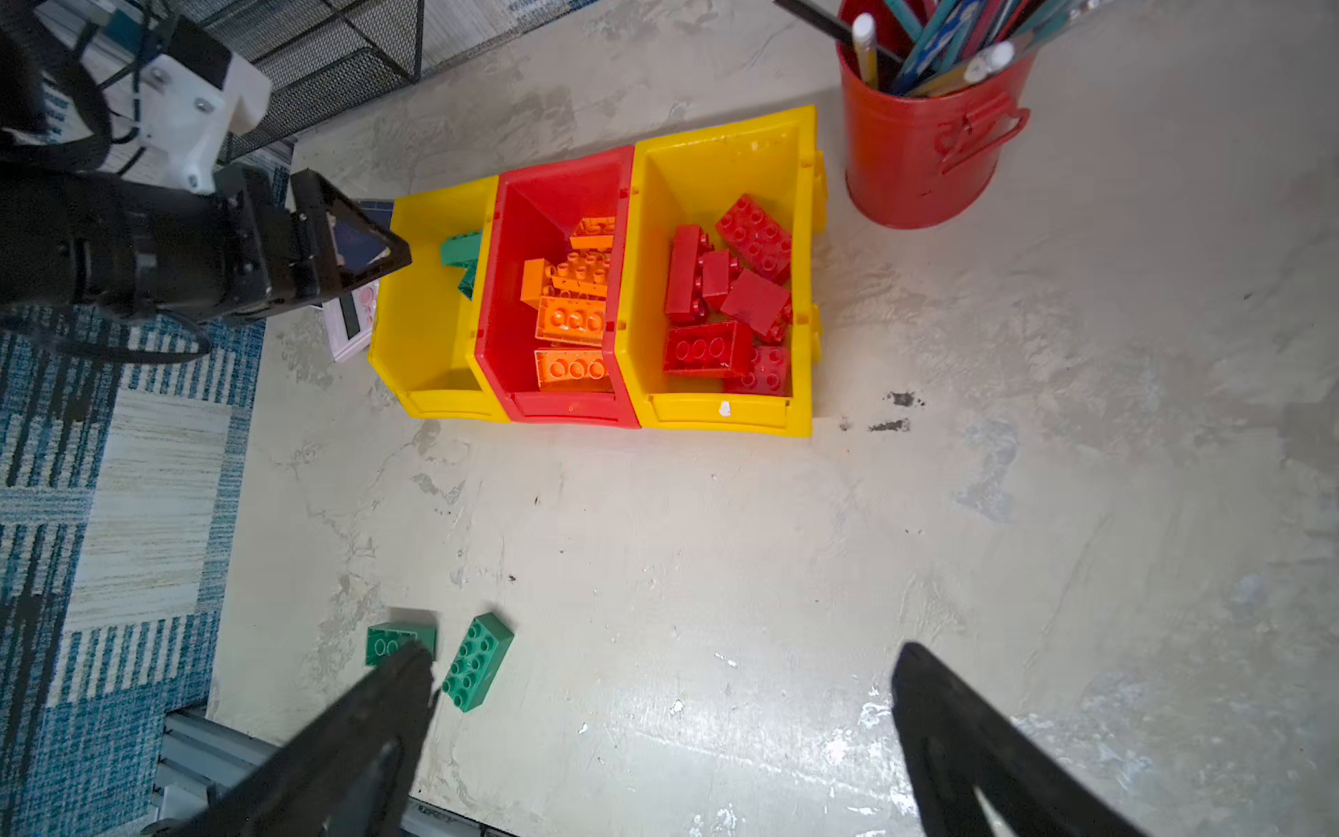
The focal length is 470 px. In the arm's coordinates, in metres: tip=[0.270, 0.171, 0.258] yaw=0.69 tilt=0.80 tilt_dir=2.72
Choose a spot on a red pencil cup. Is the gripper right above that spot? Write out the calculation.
Red pencil cup: at (923, 146)
Spot straight below the gripper: (809, 576)
Offset right in the image: about 0.083 m
Offset up in the image: about 0.210 m
Image right, in the arm's axes = (cos(yaw), sin(yaw)) = (cos(0.69), sin(0.69)) = (0.771, 0.637)
Image up, in the arm's axes = (-sin(yaw), cos(yaw)) = (-0.637, 0.771)
Move = offset right * image right + offset up * image up = 0.083 * (0.771, 0.637) + 0.210 * (-0.637, 0.771) = (-0.070, 0.215) m
Goal = tip + move = (0.270, 0.171) + (-0.070, 0.215) = (0.200, 0.386) m
Length of the move = sqrt((-0.070)^2 + 0.215^2) = 0.226 m
Lined up (within 0.02 m)? 0.226 >= 0.02, so no
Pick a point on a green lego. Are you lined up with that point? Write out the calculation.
Green lego: at (485, 643)
Spot straight below the gripper: (809, 576)
Offset right in the image: about -0.255 m
Offset up in the image: about -0.056 m
Image right, in the arm's axes = (cos(yaw), sin(yaw)) = (cos(0.69), sin(0.69)) = (0.771, 0.637)
Image up, in the arm's axes = (-sin(yaw), cos(yaw)) = (-0.637, 0.771)
Move = offset right * image right + offset up * image up = -0.255 * (0.771, 0.637) + (-0.056) * (-0.637, 0.771) = (-0.161, -0.206) m
Goal = tip + move = (0.270, 0.171) + (-0.161, -0.206) = (0.109, -0.035) m
Length of the move = sqrt((-0.161)^2 + (-0.206)^2) = 0.261 m
Lined up (within 0.02 m)? 0.261 >= 0.02, so no
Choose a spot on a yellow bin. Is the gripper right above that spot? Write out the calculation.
Yellow bin: at (694, 169)
Spot straight below the gripper: (809, 576)
Offset right in the image: about -0.050 m
Offset up in the image: about 0.257 m
Image right, in the arm's axes = (cos(yaw), sin(yaw)) = (cos(0.69), sin(0.69)) = (0.771, 0.637)
Image up, in the arm's axes = (-sin(yaw), cos(yaw)) = (-0.637, 0.771)
Move = offset right * image right + offset up * image up = -0.050 * (0.771, 0.637) + 0.257 * (-0.637, 0.771) = (-0.202, 0.166) m
Goal = tip + move = (0.270, 0.171) + (-0.202, 0.166) = (0.068, 0.337) m
Length of the move = sqrt((-0.202)^2 + 0.166^2) = 0.261 m
Lined up (within 0.02 m)? 0.261 >= 0.02, so no
